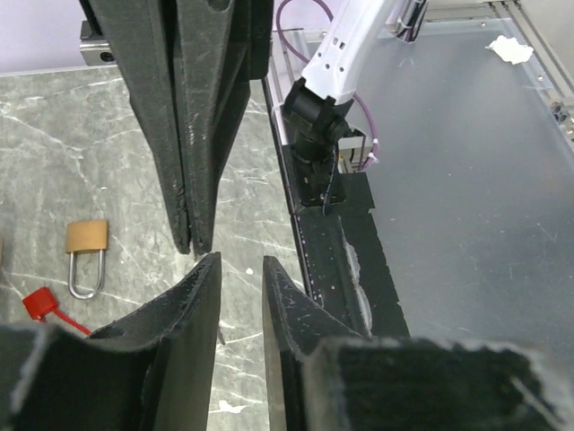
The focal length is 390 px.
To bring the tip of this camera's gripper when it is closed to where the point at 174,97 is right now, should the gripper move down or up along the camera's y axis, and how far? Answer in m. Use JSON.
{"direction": "up", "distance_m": 0.054}

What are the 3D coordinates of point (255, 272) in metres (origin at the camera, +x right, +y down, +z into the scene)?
(-0.046, 0.081, 0.550)

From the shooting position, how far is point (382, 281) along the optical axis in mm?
558

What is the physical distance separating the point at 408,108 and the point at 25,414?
74.9cm

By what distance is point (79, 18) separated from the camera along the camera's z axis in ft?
2.115

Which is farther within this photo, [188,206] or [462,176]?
[462,176]

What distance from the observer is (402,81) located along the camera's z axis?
737 mm

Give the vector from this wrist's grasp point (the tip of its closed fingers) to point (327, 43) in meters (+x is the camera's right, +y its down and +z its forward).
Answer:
(0.065, -0.223, 0.317)

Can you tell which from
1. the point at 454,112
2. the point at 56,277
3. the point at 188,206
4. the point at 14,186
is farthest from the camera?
the point at 454,112

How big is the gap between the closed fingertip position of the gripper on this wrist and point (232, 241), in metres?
0.423

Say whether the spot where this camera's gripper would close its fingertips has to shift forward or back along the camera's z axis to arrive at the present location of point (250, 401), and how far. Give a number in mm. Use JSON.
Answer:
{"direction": "forward", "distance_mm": 328}

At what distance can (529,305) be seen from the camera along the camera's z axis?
567mm

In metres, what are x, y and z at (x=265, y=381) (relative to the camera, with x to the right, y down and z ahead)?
(-0.028, 0.210, 0.489)

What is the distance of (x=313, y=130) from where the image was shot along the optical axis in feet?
1.703

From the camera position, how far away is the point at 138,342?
0.066 metres

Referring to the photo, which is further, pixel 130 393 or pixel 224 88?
pixel 224 88

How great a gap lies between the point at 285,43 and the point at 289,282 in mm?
713

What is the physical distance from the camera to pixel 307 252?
0.568 meters

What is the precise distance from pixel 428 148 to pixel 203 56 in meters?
0.625

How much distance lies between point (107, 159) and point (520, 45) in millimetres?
807

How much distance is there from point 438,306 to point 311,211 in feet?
0.728

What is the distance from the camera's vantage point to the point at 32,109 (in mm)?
637

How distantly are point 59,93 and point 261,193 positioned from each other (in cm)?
40.9

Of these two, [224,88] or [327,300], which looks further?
[327,300]

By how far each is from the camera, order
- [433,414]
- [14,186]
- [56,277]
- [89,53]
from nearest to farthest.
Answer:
[433,414], [89,53], [56,277], [14,186]

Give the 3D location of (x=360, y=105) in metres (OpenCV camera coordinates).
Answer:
(0.128, -0.195, 0.699)

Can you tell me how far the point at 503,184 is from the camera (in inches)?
25.82
